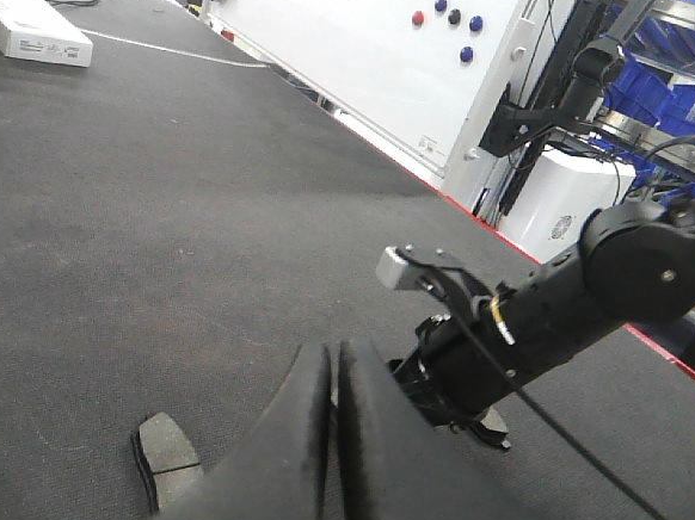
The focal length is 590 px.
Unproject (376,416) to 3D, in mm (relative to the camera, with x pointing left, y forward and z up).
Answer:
(-4, 89, -23)

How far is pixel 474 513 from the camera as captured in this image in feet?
0.220

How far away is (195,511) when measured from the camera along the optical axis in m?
0.065

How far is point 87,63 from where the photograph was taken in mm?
1038

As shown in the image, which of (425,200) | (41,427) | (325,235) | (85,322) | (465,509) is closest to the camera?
(465,509)

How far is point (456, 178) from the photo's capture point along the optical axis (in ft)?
4.049

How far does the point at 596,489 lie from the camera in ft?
1.809

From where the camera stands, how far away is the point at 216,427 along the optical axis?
445 millimetres

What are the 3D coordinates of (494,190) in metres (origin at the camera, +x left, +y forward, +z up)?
(-0.366, 1.463, 0.174)

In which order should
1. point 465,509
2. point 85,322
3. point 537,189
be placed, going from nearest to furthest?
point 465,509 < point 85,322 < point 537,189

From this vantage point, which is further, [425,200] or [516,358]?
[425,200]

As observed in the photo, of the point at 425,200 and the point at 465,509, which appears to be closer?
the point at 465,509

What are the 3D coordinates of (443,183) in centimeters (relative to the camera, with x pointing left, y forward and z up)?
(-19.7, 120.0, 15.8)

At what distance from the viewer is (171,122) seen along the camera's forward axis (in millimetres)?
959

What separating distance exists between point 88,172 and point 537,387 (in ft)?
1.908

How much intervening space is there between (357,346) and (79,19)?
1451mm

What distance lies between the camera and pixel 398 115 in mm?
1283

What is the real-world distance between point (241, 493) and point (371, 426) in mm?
24

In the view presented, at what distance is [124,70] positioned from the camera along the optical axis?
1.108 metres

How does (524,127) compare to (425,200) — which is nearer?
(425,200)

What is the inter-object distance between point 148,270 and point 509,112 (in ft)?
3.008

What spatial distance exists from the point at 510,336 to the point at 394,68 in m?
0.999

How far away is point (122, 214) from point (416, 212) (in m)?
0.510
